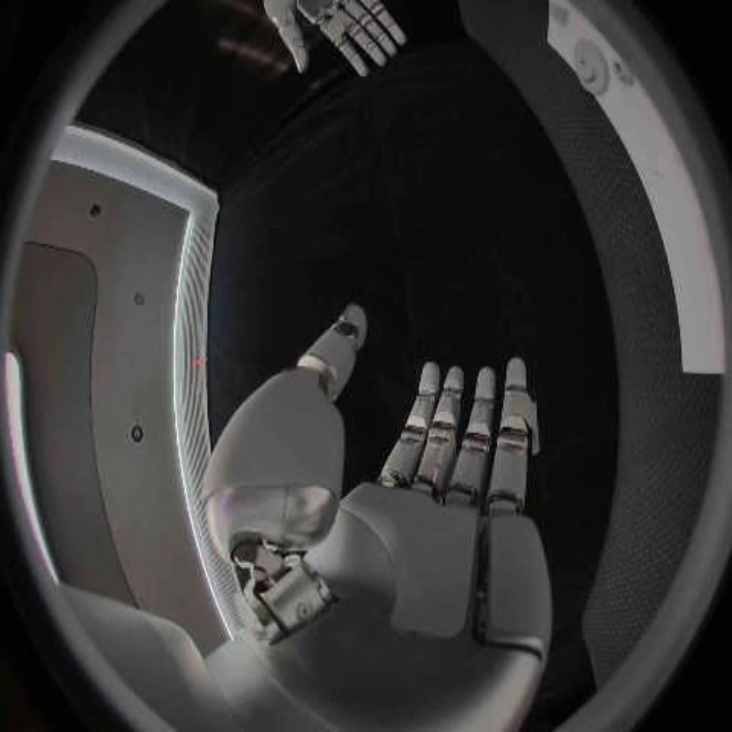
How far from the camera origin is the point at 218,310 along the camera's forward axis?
1067 mm

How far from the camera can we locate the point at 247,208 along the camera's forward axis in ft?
3.429

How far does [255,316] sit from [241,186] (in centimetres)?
96.7

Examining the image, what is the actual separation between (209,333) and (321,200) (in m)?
0.893

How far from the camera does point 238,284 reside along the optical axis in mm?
993

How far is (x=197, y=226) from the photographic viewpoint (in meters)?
1.058

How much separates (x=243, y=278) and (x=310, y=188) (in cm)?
52.8

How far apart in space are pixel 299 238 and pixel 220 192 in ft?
4.115

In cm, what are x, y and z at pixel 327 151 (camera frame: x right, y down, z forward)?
(-20.7, -82.2, 78.5)

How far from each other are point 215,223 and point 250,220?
53.7 centimetres

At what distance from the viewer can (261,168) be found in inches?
41.01

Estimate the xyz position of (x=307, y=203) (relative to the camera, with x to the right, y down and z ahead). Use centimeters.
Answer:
(-28.7, -59.0, 81.4)

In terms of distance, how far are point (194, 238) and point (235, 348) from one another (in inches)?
32.75

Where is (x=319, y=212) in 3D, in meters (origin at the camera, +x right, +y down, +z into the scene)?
(-0.209, -0.503, 0.754)

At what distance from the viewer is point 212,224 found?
1.160 m

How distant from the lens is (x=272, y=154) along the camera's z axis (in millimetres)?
1009

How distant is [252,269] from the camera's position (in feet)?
3.099

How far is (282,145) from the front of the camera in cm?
94.9
